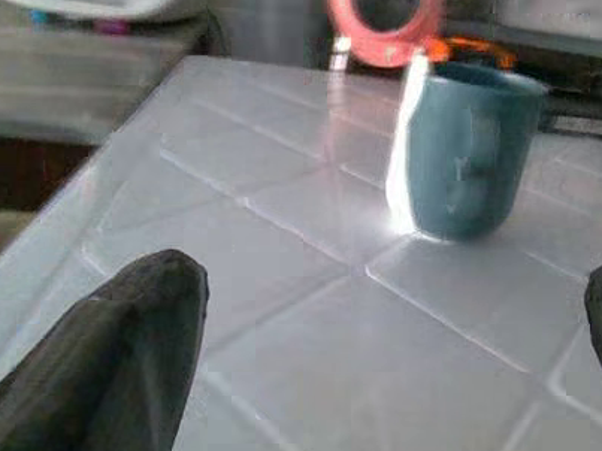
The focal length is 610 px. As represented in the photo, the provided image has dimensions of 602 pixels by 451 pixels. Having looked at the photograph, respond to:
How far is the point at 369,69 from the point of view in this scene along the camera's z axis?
0.772 metres

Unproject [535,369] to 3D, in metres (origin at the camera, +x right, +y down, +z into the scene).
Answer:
(0.097, 0.060, 0.240)

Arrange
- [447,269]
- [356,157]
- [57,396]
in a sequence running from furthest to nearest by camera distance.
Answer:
[356,157] → [447,269] → [57,396]

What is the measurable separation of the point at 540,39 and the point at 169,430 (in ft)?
2.611

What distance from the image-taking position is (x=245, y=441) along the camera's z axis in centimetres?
19.1

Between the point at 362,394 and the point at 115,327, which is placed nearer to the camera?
the point at 115,327

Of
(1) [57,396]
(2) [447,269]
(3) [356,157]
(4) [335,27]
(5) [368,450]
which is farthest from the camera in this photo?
(4) [335,27]

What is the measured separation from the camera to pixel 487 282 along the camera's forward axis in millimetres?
302

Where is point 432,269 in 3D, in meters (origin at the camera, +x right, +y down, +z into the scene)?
(0.069, 0.023, 0.309)

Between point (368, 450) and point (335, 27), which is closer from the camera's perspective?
point (368, 450)

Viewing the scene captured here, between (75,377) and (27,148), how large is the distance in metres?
0.461

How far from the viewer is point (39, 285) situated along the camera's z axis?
0.260 m

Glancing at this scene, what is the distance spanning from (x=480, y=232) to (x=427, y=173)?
50mm

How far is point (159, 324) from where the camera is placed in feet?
0.264

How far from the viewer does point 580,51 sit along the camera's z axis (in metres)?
0.765

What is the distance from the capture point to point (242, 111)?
1.803ft

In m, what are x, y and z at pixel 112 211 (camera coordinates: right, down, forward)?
(-0.101, -0.008, 0.333)

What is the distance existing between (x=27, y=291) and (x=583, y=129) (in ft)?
1.801

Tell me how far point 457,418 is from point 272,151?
0.290m

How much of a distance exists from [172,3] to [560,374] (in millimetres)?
709

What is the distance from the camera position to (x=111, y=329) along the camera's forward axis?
0.072m

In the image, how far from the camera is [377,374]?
22.7 centimetres

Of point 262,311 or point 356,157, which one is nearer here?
point 262,311
